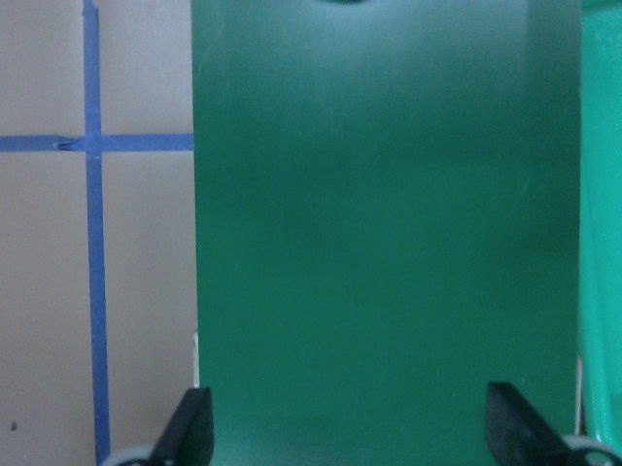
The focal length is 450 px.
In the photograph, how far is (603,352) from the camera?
21.3 centimetres

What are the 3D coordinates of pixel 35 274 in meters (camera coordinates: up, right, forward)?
(-0.025, -0.171, 0.278)

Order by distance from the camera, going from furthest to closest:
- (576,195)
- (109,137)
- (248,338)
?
(109,137) > (248,338) > (576,195)

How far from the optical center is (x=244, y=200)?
0.621ft

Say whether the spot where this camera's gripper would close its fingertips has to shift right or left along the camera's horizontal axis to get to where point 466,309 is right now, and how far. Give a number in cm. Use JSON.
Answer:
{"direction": "right", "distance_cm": 4.8}

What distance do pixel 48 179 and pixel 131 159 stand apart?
2.19 inches

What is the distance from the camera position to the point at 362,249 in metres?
0.183

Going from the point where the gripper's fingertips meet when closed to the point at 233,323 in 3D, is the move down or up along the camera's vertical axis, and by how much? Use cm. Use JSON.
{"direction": "up", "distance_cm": 1.9}

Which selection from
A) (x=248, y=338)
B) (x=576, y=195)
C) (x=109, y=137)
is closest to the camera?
(x=576, y=195)

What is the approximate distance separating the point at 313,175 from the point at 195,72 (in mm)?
64

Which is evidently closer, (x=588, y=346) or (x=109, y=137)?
(x=588, y=346)

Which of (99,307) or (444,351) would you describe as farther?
(99,307)

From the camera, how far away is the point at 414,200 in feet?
0.587

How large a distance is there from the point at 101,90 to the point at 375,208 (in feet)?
0.615

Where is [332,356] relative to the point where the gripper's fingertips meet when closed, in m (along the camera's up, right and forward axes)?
(0.006, -0.004, 0.027)

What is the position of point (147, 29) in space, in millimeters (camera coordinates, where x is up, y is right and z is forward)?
(118, -96, 261)

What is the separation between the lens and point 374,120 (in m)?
0.180

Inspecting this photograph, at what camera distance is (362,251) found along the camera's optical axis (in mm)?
183

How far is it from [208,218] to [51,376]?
0.175 m

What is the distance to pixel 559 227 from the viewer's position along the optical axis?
17.1 centimetres

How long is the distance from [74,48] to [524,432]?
0.296 m

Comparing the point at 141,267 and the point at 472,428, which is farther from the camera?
the point at 141,267

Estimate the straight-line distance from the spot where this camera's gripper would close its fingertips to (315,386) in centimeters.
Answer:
3.2

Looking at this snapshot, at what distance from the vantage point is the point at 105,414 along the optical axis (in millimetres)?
276

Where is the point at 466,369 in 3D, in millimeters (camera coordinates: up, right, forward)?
(-54, 61, 179)

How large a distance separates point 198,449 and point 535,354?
0.128 metres

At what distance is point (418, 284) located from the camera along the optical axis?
18.0 centimetres
